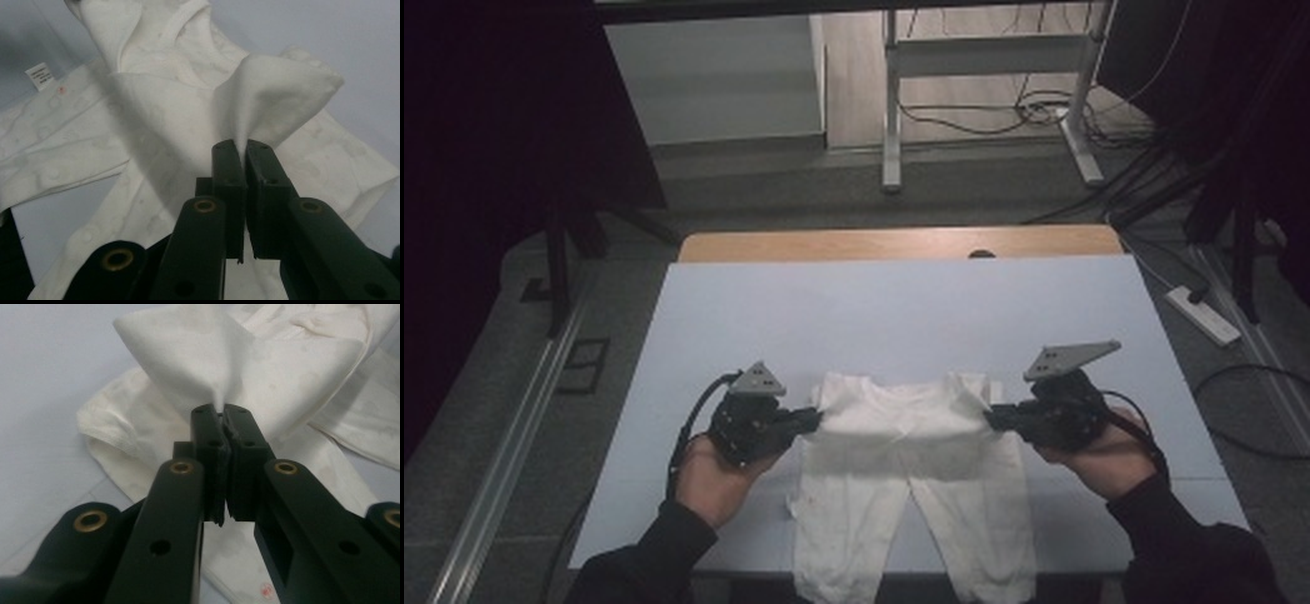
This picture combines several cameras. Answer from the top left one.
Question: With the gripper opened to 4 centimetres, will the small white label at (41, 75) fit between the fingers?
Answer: yes

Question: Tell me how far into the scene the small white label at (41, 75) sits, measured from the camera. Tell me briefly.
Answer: The small white label at (41, 75) is at a depth of 27.5 centimetres.

